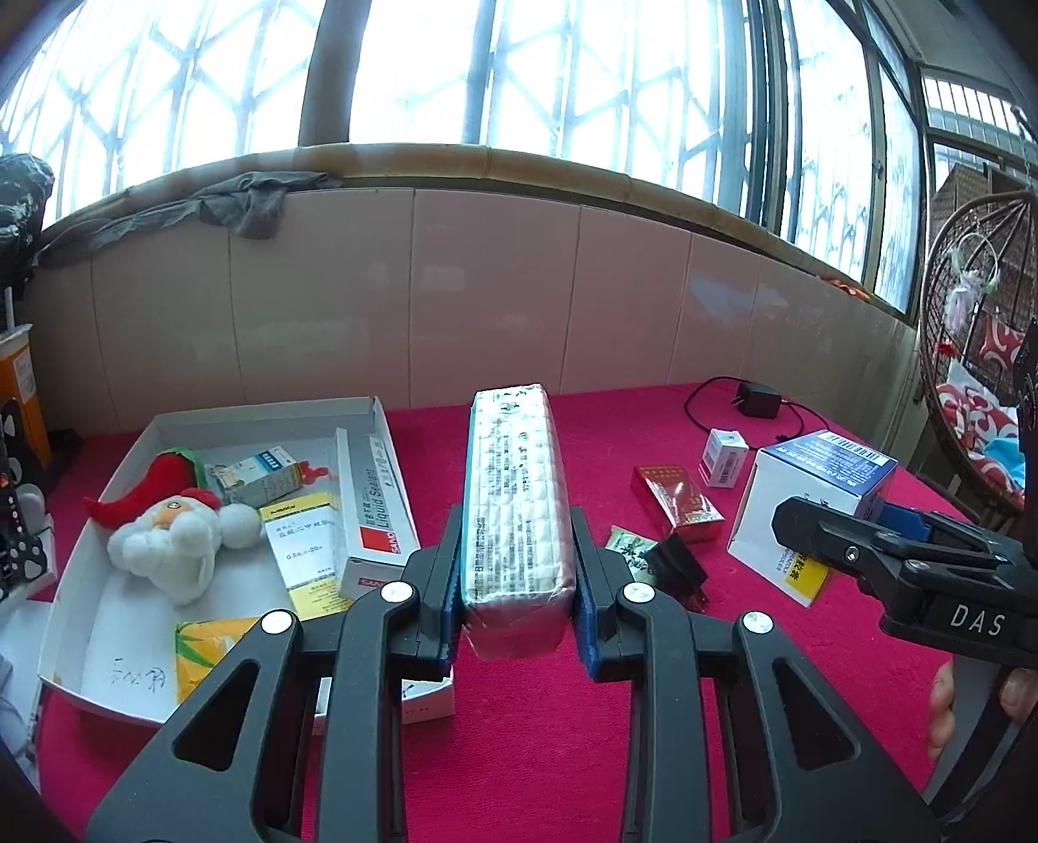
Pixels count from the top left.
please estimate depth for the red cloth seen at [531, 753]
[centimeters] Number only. 15
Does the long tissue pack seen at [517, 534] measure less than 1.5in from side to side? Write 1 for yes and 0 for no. 1
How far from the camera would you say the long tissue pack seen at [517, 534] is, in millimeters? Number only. 91
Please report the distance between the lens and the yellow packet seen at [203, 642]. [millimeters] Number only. 134
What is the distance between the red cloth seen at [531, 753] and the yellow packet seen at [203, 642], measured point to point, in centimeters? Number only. 17
